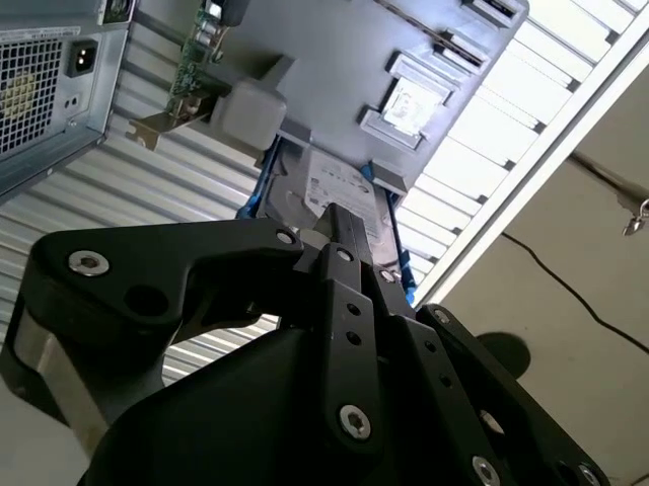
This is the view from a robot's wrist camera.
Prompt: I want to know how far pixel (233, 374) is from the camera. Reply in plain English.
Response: 69 mm, roughly.

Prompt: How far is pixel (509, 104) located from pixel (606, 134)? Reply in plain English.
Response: approx 1067 mm

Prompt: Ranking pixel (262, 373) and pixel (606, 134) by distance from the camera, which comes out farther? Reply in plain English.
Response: Pixel (606, 134) is the farther one.

